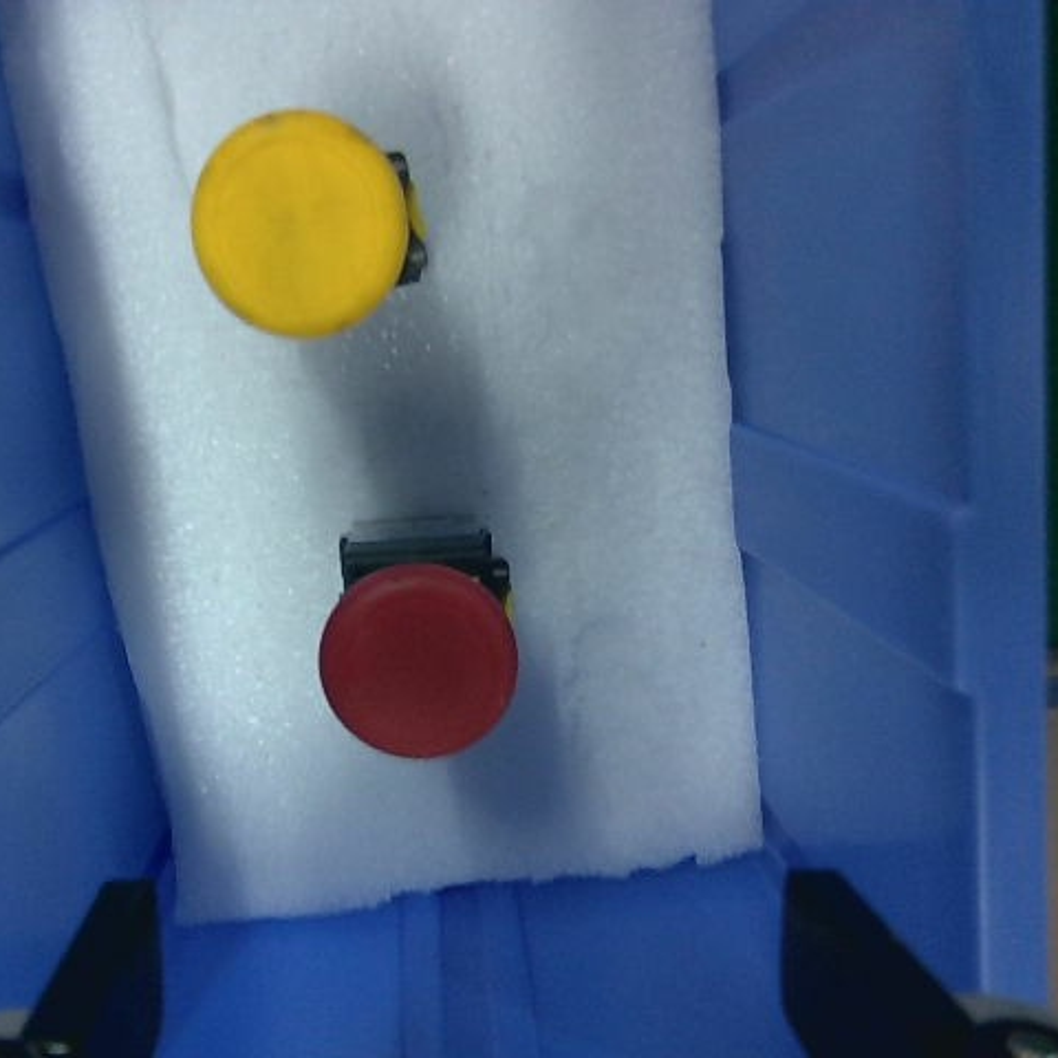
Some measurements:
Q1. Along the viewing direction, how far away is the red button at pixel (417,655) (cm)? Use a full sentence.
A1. From the lens, the red button at pixel (417,655) is about 19.3 cm away.

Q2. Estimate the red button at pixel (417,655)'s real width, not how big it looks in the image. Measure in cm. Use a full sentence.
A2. Side to side, the width of the red button at pixel (417,655) is about 3.7 cm.

